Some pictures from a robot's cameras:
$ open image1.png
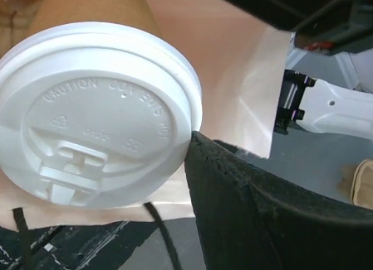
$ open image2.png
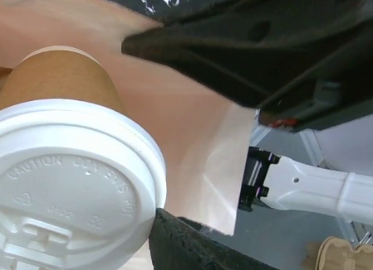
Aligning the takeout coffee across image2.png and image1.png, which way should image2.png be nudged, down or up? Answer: up
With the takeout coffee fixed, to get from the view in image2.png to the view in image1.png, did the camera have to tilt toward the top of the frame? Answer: no
